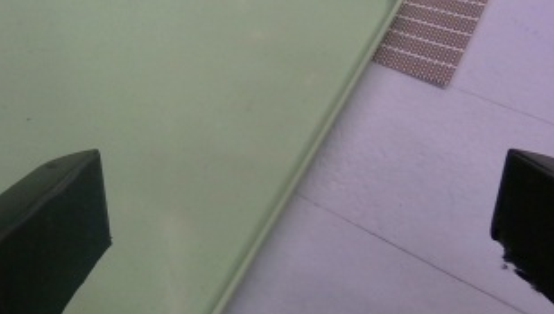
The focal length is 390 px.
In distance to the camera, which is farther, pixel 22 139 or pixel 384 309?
pixel 22 139

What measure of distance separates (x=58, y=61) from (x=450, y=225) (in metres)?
0.239

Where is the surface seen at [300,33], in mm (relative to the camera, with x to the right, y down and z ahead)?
(14, -73, 228)

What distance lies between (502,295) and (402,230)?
0.147 ft

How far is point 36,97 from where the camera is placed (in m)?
0.224

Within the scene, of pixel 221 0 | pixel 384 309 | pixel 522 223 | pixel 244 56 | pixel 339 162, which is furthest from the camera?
pixel 221 0

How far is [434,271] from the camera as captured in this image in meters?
0.169

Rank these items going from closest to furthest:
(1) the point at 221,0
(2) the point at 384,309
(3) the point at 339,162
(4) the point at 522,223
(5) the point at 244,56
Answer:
(4) the point at 522,223 → (2) the point at 384,309 → (3) the point at 339,162 → (5) the point at 244,56 → (1) the point at 221,0

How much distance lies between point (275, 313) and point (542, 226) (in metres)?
0.113

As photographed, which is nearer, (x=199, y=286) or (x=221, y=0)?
(x=199, y=286)

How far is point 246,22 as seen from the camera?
9.26 inches

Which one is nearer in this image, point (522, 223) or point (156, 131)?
point (522, 223)

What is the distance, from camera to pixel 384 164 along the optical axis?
19.1 cm

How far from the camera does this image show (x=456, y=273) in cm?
16.8

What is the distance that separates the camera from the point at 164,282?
17.2cm

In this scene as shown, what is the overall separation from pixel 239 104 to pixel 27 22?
0.552ft

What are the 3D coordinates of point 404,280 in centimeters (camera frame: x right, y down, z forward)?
(5.3, 5.2, 16.8)

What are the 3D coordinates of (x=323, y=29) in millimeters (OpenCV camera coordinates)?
(27, -75, 227)

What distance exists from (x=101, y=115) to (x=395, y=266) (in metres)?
0.171

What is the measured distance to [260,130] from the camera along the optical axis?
20.2 centimetres

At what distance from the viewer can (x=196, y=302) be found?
16.8 centimetres

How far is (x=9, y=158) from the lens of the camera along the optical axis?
20.7 cm

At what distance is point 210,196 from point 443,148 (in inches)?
4.56
